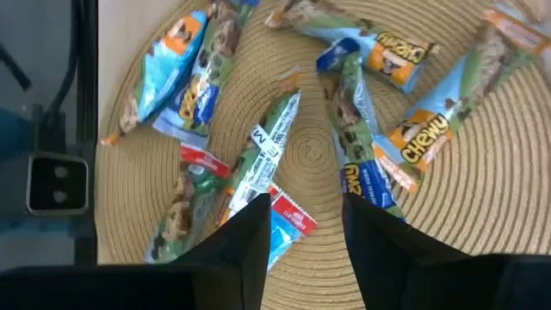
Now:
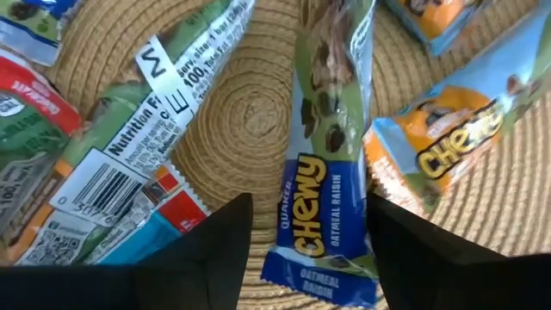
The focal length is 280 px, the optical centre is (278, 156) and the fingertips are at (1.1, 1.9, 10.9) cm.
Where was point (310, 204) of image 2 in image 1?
[357, 188]
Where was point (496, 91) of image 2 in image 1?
[438, 109]
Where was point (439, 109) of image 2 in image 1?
[408, 124]
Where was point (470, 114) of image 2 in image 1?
[425, 124]
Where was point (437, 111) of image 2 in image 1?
[408, 125]
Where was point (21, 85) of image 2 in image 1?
[199, 159]
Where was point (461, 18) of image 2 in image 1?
[415, 71]
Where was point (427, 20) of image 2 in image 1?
[395, 77]
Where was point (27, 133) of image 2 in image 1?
[208, 180]
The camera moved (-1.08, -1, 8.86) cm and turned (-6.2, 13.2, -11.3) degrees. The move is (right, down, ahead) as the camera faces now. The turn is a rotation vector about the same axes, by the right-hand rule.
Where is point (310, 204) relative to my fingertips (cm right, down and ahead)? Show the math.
Match in image 1: (357, 188)
Lens distortion: small
Corrected for the turn = (357, 188) rotated by (6.2, -13.2, 11.3) degrees = (286, 165)
Parallax in y = 165 - 204 = -39 px
Pixels from centre = 165 - 156 = 9 px
Depth = (focal length · move down - pixels from centre · move ahead) / parallax = (280 · (-1) - 9 · 8.86) / (-39) = (-280 - 79.74) / (-39) = -359.74 / (-39) = 9.2 cm
Right of the camera = (x - centre x) · depth / focal length = (310 - 278) · 9.2 / 280 = 1.1 cm
Down from the camera = (y - centre y) · depth / focal length = (204 - 156) · 9.2 / 280 = 1.6 cm
Offset = (right, down, depth) - fingertips = (1.1, 1.6, 9.2) - (1.1, 1.9, 10.9) = (0.0, -0.3, -1.7) cm
Between the fingers? yes
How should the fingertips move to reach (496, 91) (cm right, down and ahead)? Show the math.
Match in image 1: (438, 109)
Lens distortion: small
Corrected for the turn = (438, 109) rotated by (6.2, -13.2, 11.3) degrees = (372, 107)
Parallax in x = 372 - 496 = -124 px
Pixels from centre = 372 - 278 = 94 px
Depth = (focal length · move right - pixels from centre · move ahead) / parallax = (280 · (-1.08) - 94 · 8.86) / (-124) = (-302.4 - 832.84) / (-124) = -1135.24 / (-124) = 9.2 cm
Right of the camera = (x - centre x) · depth / focal length = (496 - 278) · 9.2 / 280 = 7.2 cm
Down from the camera = (y - centre y) · depth / focal length = (91 - 156) · 9.2 / 280 = -2.1 cm
Offset = (right, down, depth) - fingertips = (7.2, -2.1, 9.2) - (1.1, 1.9, 10.9) = (6.1, -4.0, -1.7) cm
Between the fingers? no
